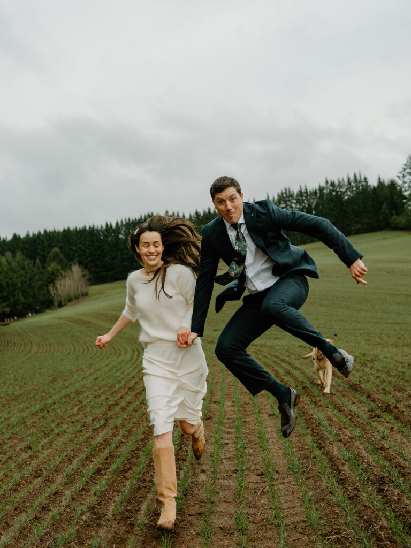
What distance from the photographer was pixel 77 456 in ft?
20.8

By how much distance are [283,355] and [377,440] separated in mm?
11090

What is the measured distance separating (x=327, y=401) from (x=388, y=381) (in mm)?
2332

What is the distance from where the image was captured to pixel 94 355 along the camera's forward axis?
22.8 meters

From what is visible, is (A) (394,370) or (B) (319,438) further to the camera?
(A) (394,370)

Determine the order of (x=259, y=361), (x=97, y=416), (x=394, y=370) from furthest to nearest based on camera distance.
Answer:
(x=259, y=361) > (x=394, y=370) > (x=97, y=416)

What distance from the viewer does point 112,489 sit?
489 centimetres

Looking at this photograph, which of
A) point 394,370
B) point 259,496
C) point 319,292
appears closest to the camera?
point 259,496

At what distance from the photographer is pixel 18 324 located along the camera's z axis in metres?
48.4

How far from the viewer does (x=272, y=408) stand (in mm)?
8359

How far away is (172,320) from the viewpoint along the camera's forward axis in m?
4.29

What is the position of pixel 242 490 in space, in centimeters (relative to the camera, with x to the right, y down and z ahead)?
(38, 224, 460)

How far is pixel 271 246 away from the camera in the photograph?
4320mm

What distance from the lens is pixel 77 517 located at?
13.9ft

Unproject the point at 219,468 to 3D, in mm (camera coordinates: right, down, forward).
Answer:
(171, 2344, 5359)

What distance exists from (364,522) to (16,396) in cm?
1139

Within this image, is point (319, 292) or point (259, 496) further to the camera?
point (319, 292)

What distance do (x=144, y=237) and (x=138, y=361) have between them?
15.3 metres

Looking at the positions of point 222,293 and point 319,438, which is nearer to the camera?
point 222,293

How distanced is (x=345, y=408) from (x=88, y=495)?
4797mm

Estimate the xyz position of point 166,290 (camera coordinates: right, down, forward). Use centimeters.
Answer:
(-38, 16, 433)

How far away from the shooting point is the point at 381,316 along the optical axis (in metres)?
26.3

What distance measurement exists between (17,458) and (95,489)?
2299 millimetres
